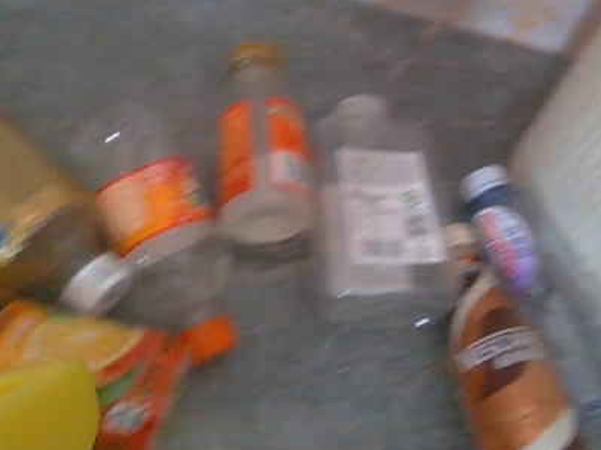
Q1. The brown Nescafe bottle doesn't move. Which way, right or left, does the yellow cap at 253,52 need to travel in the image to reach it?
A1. Right.

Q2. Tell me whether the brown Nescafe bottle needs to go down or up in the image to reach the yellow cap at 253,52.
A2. Up.

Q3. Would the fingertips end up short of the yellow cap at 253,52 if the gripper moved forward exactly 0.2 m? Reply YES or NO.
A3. YES.

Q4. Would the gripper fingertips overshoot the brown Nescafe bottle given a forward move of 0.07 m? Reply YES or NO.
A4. NO.

